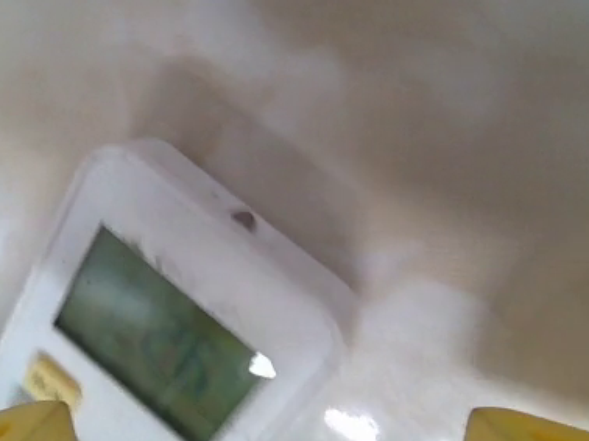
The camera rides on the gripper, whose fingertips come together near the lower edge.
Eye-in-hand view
lateral correction for the white remote control located at (173, 346) (cm): left: 1.6
gripper line to the white remote control located at (173, 346), vertical (wrist cam) (cm): up: 0.4
